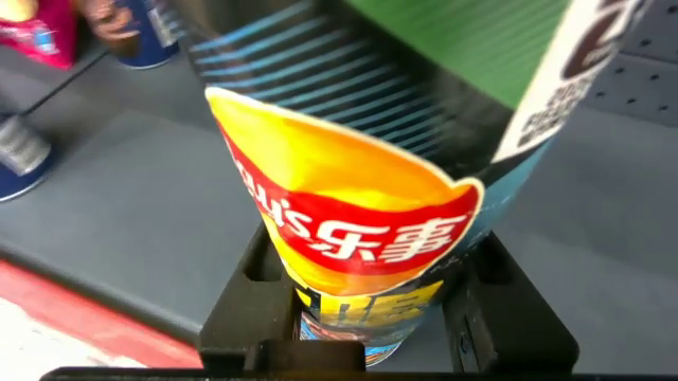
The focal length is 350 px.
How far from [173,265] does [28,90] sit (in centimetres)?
23.9

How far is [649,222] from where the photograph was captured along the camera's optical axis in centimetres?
25.1

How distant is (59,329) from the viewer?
190mm

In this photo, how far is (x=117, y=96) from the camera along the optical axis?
30.1 centimetres

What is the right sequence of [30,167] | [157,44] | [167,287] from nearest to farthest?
[167,287], [30,167], [157,44]

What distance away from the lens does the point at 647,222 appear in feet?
0.82

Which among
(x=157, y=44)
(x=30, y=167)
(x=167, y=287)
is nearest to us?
(x=167, y=287)

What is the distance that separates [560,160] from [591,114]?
2.86 inches

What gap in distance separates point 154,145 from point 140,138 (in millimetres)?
15

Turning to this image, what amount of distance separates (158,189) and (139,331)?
0.311ft

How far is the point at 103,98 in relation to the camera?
29.8cm

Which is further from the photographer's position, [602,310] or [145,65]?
[145,65]

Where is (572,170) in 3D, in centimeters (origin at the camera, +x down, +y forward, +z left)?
(-1.5, 27.6, -18.2)

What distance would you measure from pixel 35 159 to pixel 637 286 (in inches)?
15.95

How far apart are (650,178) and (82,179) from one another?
425 mm

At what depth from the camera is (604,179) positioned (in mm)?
272

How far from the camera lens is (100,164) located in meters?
0.25

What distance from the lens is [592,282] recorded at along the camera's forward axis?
0.725ft

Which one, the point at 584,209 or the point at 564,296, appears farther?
the point at 584,209

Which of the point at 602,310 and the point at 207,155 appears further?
the point at 207,155

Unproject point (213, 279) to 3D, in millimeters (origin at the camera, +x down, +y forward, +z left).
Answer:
(53, 205, 74)

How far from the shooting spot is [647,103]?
298 mm

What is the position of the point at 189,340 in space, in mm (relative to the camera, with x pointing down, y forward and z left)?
(81, 188, 81)
